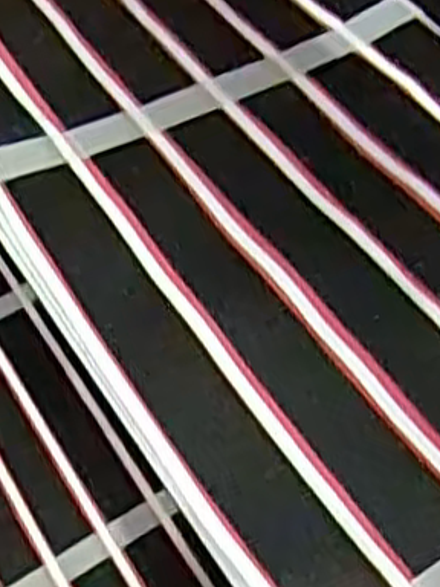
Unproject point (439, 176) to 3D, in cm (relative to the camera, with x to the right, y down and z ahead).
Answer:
(9.4, -5.0, 43.1)

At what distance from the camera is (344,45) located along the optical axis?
459mm

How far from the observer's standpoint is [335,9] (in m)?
0.471

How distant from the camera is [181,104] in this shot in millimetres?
439

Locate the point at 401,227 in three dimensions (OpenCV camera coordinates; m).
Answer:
(0.081, -0.030, 0.452)

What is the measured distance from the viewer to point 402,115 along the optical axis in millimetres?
430

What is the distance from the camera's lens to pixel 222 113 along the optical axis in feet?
1.416

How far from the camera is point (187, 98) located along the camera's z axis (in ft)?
1.437

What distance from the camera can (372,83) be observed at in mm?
441

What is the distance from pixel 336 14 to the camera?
469mm

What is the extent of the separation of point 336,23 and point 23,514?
0.388m

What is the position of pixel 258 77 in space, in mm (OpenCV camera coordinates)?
(17, -95, 448)

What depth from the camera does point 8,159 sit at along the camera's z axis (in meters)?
0.422
